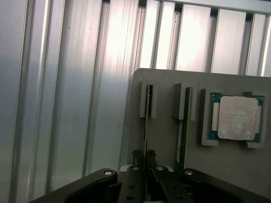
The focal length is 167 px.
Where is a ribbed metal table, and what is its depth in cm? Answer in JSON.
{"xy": [63, 106], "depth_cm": 18.1}
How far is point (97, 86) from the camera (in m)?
0.182
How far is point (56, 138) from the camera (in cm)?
18.2
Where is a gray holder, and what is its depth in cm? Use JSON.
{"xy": [164, 78], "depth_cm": 17.5}
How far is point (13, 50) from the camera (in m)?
0.180
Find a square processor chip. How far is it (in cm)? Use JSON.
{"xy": [237, 118], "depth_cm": 16.4}
